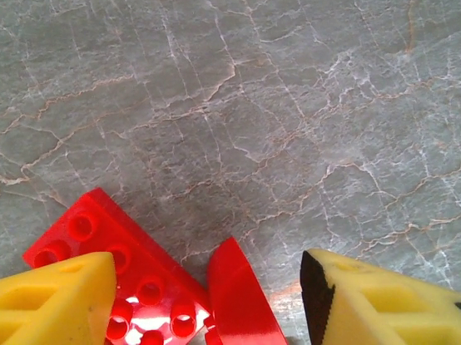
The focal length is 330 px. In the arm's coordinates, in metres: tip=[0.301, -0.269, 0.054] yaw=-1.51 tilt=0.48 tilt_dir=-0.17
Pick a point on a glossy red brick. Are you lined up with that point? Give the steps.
Glossy red brick: at (130, 274)
Where the gripper would land: (194, 232)
Gap right in the picture ≈ -0.025 m
Gap up in the picture ≈ -0.009 m
Picture right, in the arm's axes = (cos(yaw), sin(yaw)) = (cos(-1.51), sin(-1.51)) = (0.061, -0.998)
Picture up, in the arm's axes = (-sin(yaw), cos(yaw)) = (0.998, 0.061)
Move = gap right × picture right + gap up × picture up = -0.025 × (0.061, -0.998) + (-0.009) × (0.998, 0.061) = (-0.011, 0.024) m
Goal = tip + move = (0.301, -0.269) + (-0.011, 0.024) = (0.290, -0.245) m
Length of the move = √((-0.011)² + 0.024²) = 0.026 m
Lined up (within 0.02 m)? 0.026 ≥ 0.02, so no
